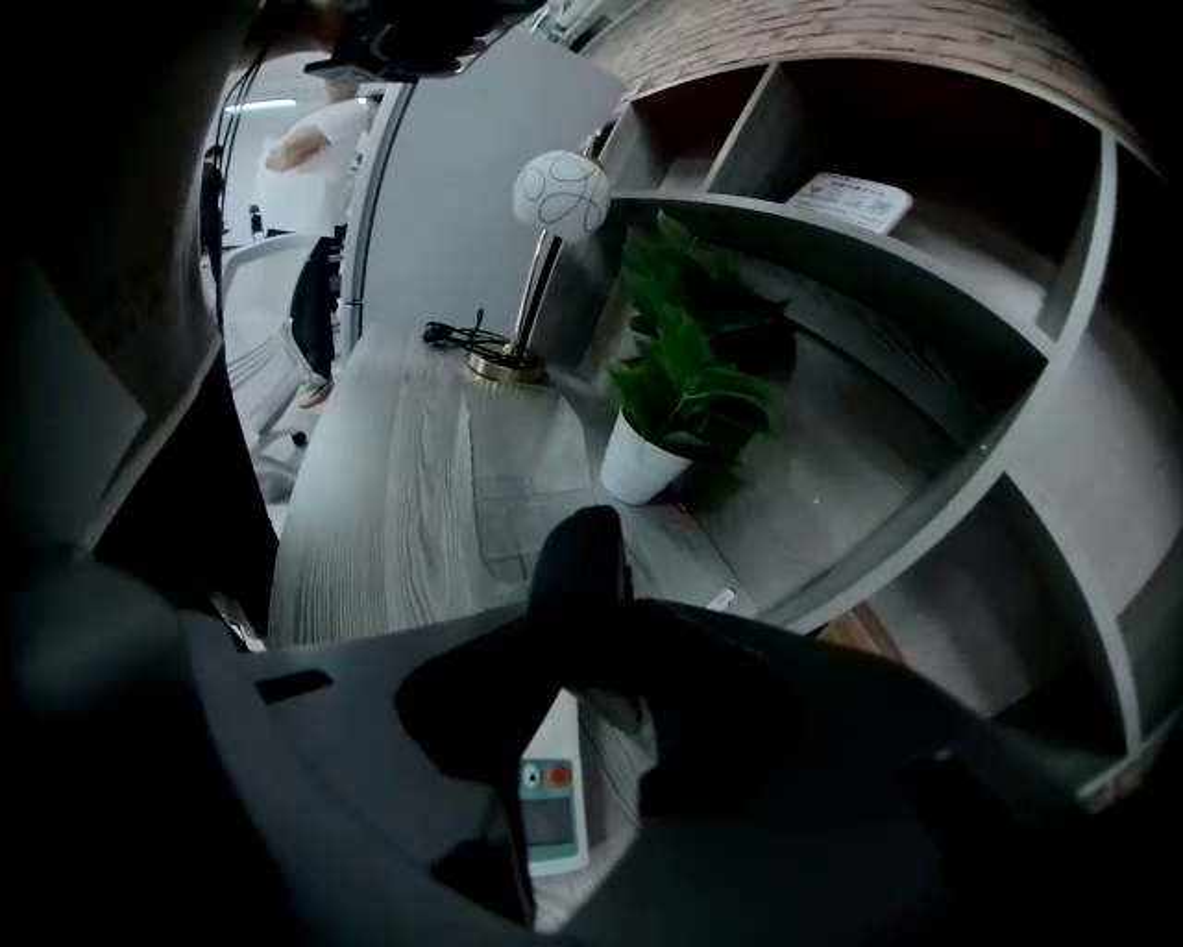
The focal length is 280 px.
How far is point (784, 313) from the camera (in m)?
0.262
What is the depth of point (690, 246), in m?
0.256
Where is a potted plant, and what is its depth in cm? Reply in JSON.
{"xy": [688, 405], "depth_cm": 26.9}
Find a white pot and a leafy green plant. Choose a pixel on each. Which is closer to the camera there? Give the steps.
White pot: pixel (634, 472), depth ≈ 31.9 cm
Leafy green plant: pixel (668, 270), depth ≈ 26.8 cm
Compare the depths: 26.8 < 31.9
Closer: leafy green plant
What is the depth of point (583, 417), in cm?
48.5
